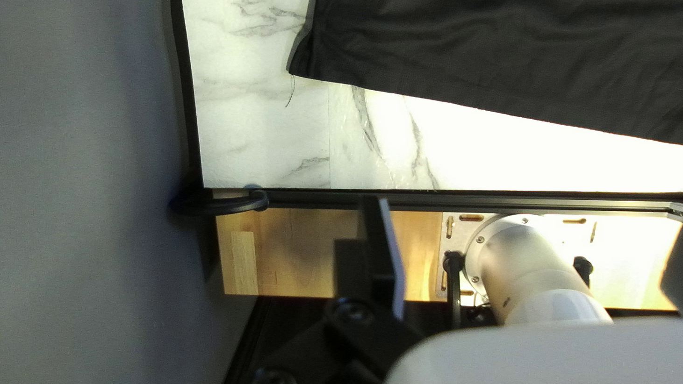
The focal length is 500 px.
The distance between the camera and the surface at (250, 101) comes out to 23.1 inches.
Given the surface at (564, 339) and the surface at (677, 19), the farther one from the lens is the surface at (677, 19).
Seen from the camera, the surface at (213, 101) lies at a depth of 23.2 inches.
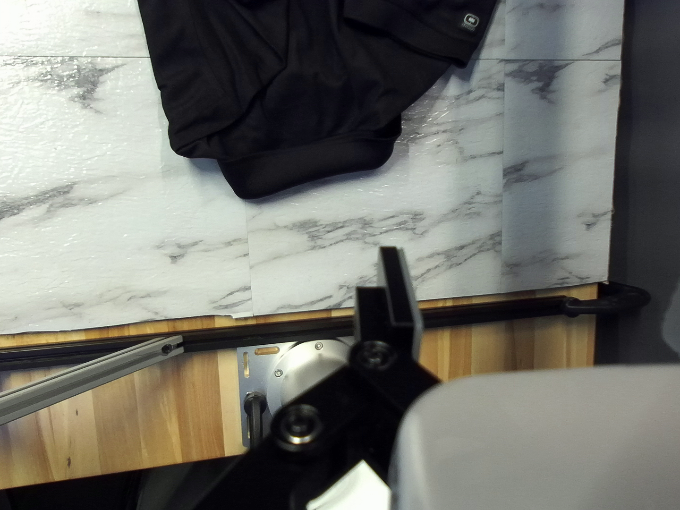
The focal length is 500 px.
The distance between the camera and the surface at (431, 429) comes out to 2.8 inches.
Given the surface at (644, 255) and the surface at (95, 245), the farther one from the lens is the surface at (644, 255).
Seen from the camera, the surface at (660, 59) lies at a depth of 23.2 inches.
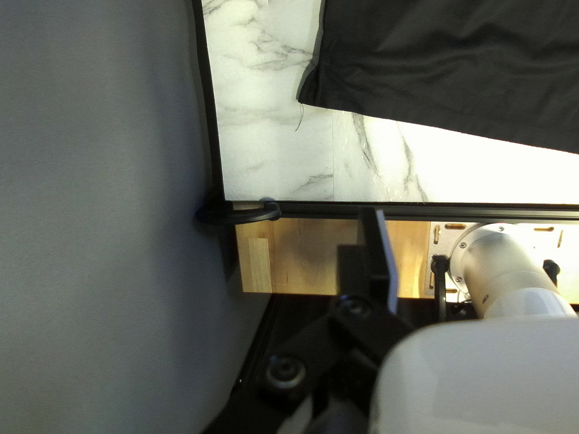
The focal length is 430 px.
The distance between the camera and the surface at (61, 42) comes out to 14.3 inches.
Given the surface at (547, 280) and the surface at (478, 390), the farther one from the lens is the surface at (547, 280).
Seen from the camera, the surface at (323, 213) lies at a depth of 24.3 inches.
